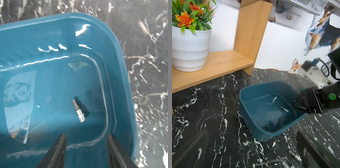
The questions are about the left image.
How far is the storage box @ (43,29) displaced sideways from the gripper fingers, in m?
Left: 0.053 m.
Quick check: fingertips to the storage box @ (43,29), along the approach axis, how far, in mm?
Around 67 mm.
